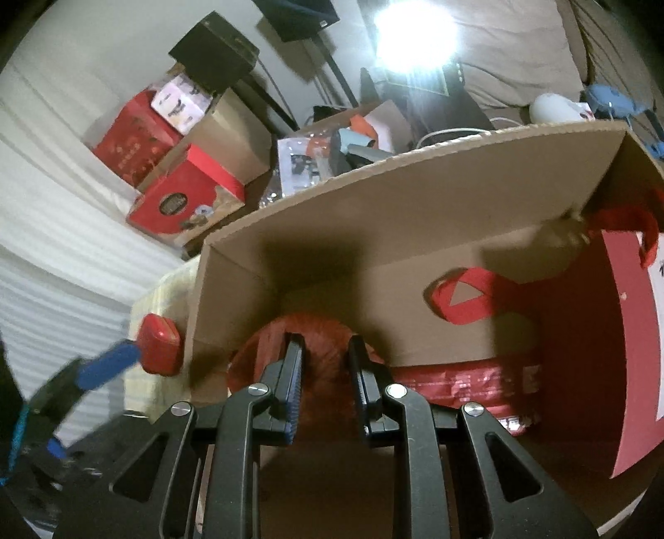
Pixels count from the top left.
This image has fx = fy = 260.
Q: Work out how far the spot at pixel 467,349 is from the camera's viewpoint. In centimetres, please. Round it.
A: The depth is 17 cm.
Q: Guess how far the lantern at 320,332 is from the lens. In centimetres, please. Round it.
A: Approximately 13 cm.
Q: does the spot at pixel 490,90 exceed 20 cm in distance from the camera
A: yes
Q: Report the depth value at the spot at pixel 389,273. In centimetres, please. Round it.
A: Estimated at 23 cm.
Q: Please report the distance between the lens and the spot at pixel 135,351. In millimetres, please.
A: Somewhere near 133 mm.
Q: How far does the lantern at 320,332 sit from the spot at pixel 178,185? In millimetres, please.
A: That's roughly 662 mm.
